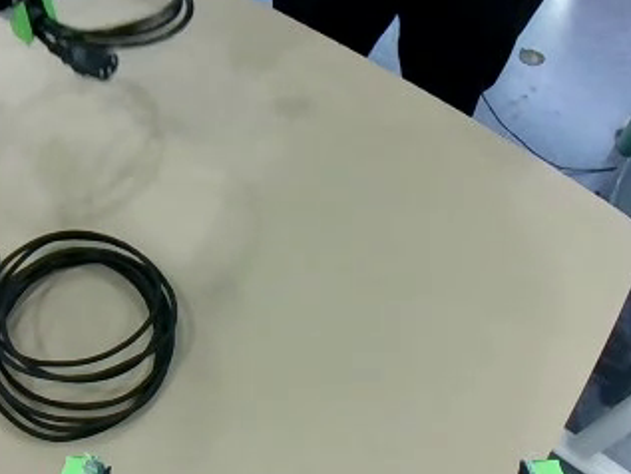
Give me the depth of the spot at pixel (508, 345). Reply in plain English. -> 0.548 m, roughly.
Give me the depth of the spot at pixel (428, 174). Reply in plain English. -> 0.628 m, roughly.
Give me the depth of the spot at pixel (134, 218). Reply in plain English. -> 0.574 m, roughly.
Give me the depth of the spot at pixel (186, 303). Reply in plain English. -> 0.537 m, roughly.
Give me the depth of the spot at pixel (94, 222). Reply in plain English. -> 0.568 m, roughly.
